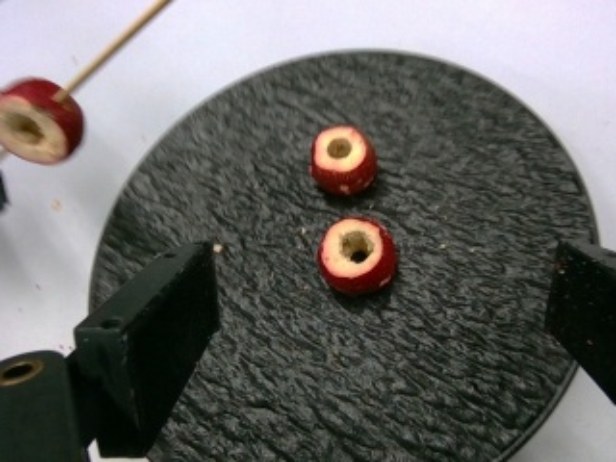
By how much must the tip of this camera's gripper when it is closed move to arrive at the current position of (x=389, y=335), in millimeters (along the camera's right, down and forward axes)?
(13, 33, 46)

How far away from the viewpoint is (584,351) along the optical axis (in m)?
0.081

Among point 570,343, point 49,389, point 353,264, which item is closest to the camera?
point 49,389

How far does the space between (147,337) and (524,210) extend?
0.476 feet

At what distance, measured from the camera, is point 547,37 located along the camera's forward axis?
0.720ft

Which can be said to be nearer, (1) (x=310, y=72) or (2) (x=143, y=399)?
(2) (x=143, y=399)

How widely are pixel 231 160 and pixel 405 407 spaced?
14.2 cm

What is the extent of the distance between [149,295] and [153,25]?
0.309 metres

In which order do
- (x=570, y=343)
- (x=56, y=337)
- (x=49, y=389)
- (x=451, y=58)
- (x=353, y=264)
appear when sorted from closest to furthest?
(x=49, y=389) → (x=570, y=343) → (x=353, y=264) → (x=56, y=337) → (x=451, y=58)

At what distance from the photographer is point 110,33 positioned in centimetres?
33.0

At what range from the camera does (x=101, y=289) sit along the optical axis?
0.618 feet

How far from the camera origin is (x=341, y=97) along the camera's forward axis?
0.704ft

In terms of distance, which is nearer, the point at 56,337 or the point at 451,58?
the point at 56,337

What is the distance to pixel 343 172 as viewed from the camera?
0.178 metres

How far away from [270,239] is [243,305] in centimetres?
3.2

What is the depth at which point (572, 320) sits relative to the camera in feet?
0.278

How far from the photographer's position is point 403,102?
20.2cm

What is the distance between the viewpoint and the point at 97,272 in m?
0.193

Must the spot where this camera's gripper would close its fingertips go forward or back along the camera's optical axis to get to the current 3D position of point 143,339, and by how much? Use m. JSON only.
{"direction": "back", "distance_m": 0.042}

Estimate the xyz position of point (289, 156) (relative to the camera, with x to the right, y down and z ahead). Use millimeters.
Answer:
(-9, -37, 211)

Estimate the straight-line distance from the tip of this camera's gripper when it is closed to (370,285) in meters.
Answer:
0.048

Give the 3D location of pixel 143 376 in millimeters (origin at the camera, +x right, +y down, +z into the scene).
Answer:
(-26, 23, 69)

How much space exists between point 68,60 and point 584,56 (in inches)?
13.63

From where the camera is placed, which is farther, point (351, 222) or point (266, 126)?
point (266, 126)

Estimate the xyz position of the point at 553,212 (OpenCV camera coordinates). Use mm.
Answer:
(95, -7, 153)

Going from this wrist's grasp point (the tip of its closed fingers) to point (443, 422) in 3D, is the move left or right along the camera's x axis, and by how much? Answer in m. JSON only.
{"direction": "right", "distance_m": 0.026}

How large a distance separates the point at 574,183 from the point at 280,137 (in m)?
0.136
